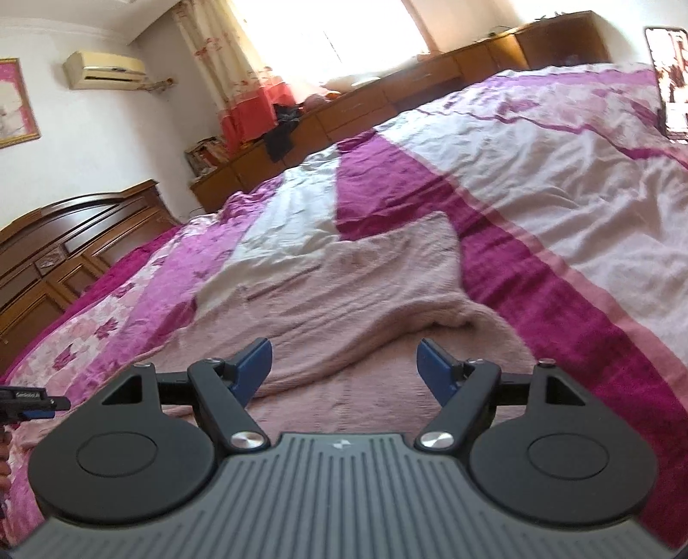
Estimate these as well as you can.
Input: Calculate the distance from point [246, 85] to the dark garment near [282, 133]. (Unit: metres) No need to be exact.
Output: Around 0.6 m
Input: Say the depth of the dark garment near [282, 133]. (Unit: metres) No need to be exact.
Output: Around 2.2 m
Input: whether point [155, 359] is farther from the viewer than point [155, 31]
(yes/no)
Output: No
Input: At what distance from the camera does point [564, 189] appear in metres? No need to be exact.
Output: Around 0.3 m
